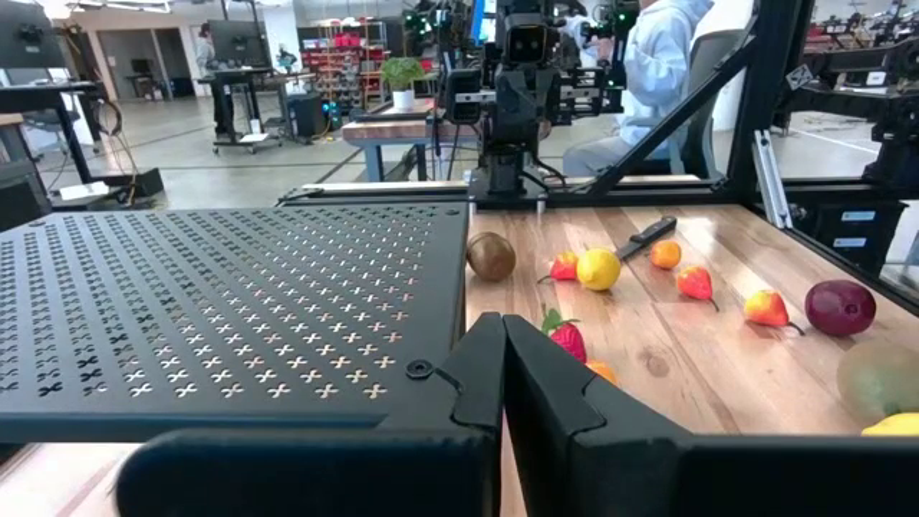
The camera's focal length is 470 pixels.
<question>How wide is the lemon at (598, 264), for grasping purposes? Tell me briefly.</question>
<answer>The lemon at (598, 264): about 0.042 m.</answer>
